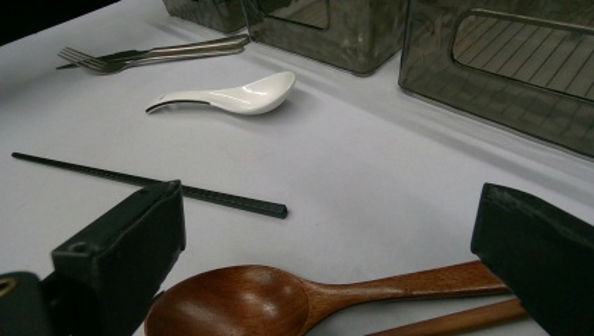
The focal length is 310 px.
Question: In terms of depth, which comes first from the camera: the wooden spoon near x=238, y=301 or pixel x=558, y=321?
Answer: pixel x=558, y=321

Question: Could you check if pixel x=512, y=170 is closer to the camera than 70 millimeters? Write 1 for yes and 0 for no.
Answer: 0

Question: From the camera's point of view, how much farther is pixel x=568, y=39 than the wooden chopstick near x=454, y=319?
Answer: 112 millimeters

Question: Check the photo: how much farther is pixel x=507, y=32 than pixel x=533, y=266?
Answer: 179 millimeters

